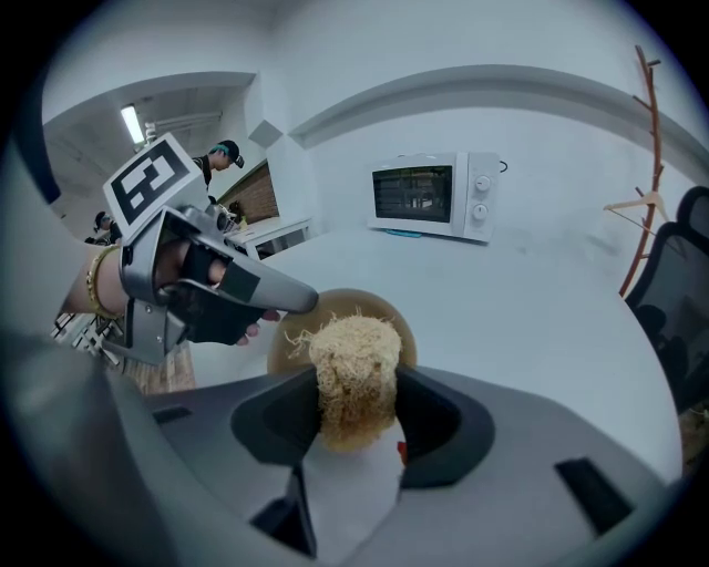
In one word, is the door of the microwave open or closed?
Closed
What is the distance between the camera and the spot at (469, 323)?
approximately 20.0 cm
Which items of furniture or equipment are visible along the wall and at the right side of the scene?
A microwave, a wooden coat stand, a hanger and a black chair
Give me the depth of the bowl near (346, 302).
approximately 14.8 cm
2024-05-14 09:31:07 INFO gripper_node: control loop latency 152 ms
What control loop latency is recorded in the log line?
The recorded control loop latency is 152 ms.
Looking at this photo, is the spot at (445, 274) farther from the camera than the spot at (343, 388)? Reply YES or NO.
YES
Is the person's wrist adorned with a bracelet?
Yes, a gold-coloured one.
